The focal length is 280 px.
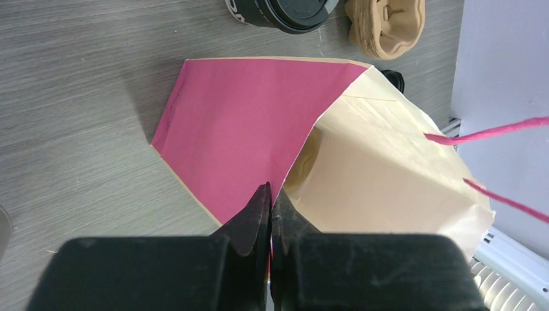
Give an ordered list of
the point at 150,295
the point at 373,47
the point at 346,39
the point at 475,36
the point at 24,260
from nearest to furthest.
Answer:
the point at 150,295
the point at 24,260
the point at 373,47
the point at 346,39
the point at 475,36

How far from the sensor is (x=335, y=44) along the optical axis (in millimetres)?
427

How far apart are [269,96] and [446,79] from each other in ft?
2.017

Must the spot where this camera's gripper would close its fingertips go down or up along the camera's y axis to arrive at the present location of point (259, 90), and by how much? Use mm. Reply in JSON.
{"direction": "up", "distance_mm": 58}

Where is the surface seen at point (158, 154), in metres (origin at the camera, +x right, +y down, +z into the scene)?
(-0.142, -0.003, 0.341)

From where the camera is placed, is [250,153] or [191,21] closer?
[250,153]

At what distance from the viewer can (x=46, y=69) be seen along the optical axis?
0.261 metres

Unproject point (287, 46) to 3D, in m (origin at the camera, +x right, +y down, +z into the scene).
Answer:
(0.019, -0.153, 0.386)

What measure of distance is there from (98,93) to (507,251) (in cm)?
80.0

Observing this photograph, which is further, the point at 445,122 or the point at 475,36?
the point at 445,122

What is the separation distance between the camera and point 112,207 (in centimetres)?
33.2

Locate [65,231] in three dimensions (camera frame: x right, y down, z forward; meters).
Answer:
(-0.237, 0.084, 0.314)

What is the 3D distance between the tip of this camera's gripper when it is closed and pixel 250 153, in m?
0.024

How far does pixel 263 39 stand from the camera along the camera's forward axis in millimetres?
365

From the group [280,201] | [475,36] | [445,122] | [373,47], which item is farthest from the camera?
[445,122]

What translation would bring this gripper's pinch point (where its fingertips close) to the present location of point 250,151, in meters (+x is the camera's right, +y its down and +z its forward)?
(-0.011, -0.021, 0.008)

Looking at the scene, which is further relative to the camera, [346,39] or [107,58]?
[346,39]

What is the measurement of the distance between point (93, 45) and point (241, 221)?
0.280 metres

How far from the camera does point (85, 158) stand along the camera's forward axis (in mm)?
301

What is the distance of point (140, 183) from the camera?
34.1 cm

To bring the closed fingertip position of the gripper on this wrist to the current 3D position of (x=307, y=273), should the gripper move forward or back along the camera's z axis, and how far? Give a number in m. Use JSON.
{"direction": "back", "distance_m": 0.117}

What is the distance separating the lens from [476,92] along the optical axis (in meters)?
0.638

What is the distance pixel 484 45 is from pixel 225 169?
67.1 cm

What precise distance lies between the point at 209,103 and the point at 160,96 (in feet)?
0.424

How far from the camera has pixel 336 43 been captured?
0.428m

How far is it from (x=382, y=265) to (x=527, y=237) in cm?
87.8

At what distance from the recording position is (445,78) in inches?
24.16
